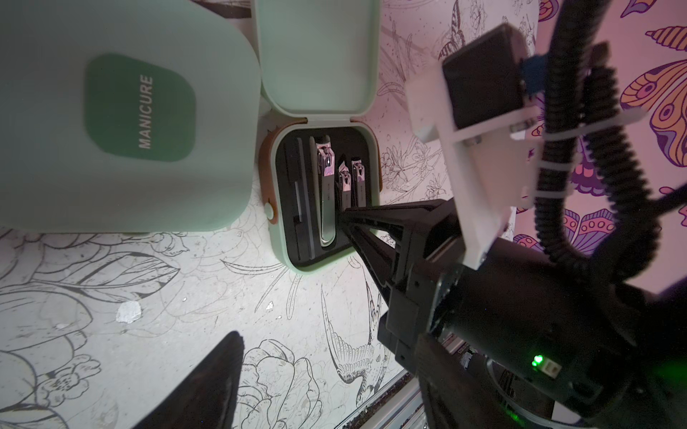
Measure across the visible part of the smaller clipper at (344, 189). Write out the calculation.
True size ≈ 4.0 cm
Opposite edges: (344, 161), (344, 210)
Size in the image = 210 - 161 = 49 px
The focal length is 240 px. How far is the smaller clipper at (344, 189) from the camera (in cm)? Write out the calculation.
Distance = focal length * true size / size in the image = 240 * 4.0 / 49 = 19.6 cm
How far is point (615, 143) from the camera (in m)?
0.079
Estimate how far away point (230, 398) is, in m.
0.084
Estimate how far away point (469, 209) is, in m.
0.110
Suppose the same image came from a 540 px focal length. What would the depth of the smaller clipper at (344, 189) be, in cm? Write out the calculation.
Distance = focal length * true size / size in the image = 540 * 4.0 / 49 = 44.1 cm
